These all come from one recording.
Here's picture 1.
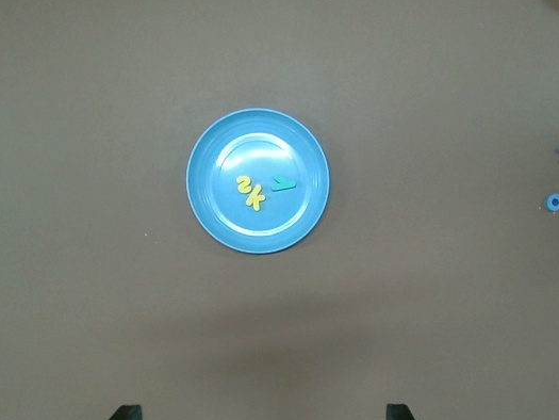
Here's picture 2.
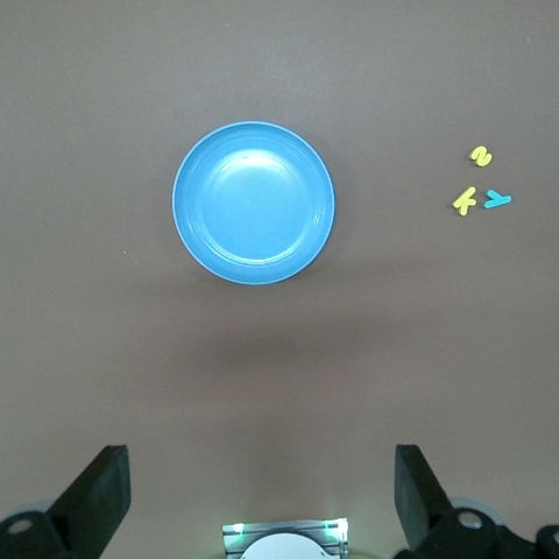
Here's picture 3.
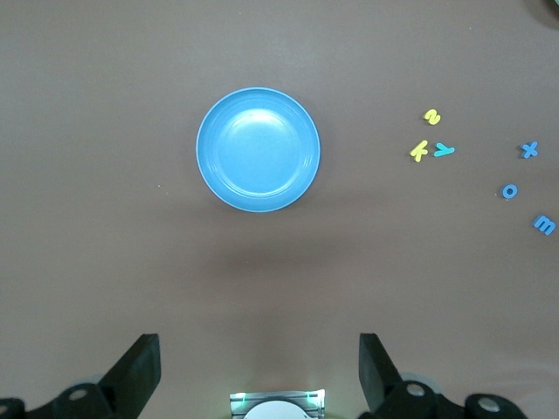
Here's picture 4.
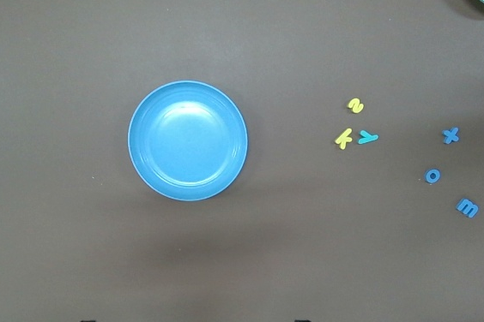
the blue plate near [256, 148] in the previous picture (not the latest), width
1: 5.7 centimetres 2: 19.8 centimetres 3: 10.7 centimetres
2
